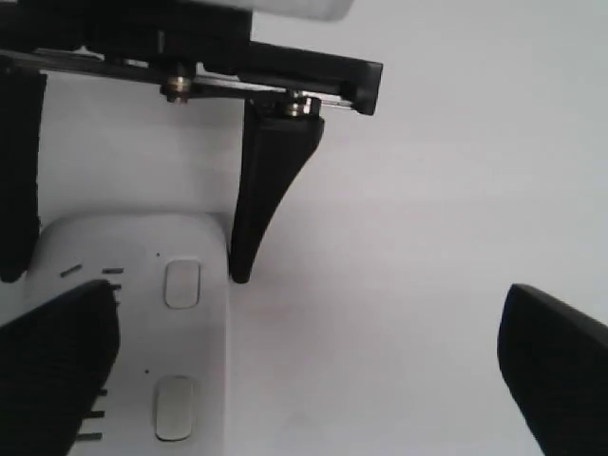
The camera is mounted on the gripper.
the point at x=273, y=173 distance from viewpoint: 6.5 inches
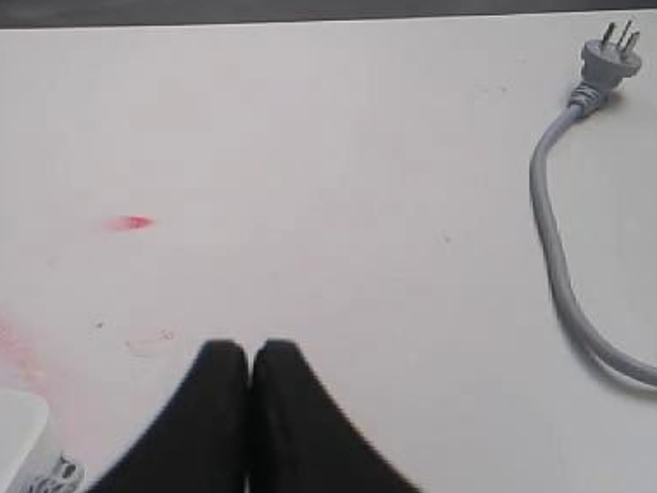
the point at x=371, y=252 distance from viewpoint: 17.4 inches
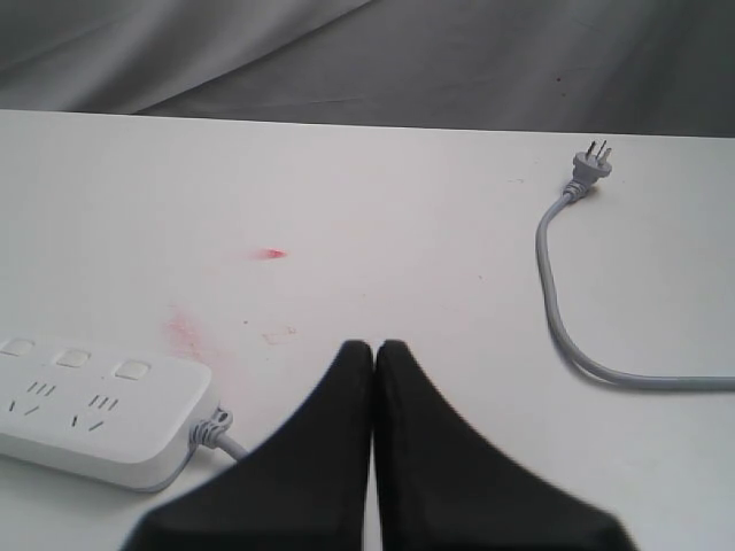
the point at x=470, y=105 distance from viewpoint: 48.6 inches
